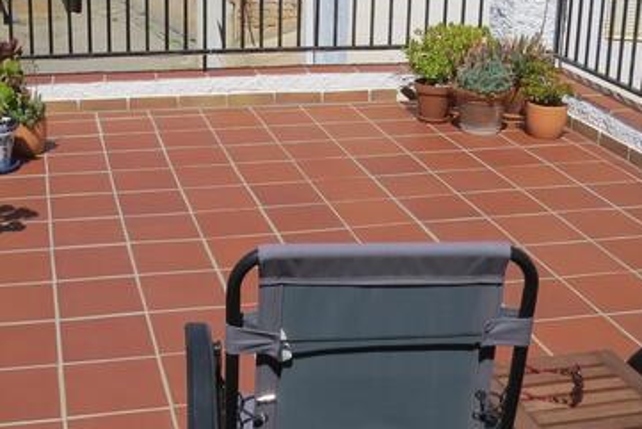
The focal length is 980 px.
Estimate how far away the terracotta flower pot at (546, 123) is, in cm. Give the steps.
Edge pixels: (524, 120), (568, 120)
True size ≈ 24.4 cm
Apparent size = 568 − 524 = 44 px
Distance = focal length × true size / apparent size = 980 × 24.4 / 44 = 543.5 cm
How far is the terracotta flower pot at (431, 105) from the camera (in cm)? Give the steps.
Edge pixels: (433, 84), (433, 123)
True size ≈ 23.2 cm
Apparent size = 123 − 84 = 39 px
Distance = focal length × true size / apparent size = 980 × 23.2 / 39 = 583.0 cm
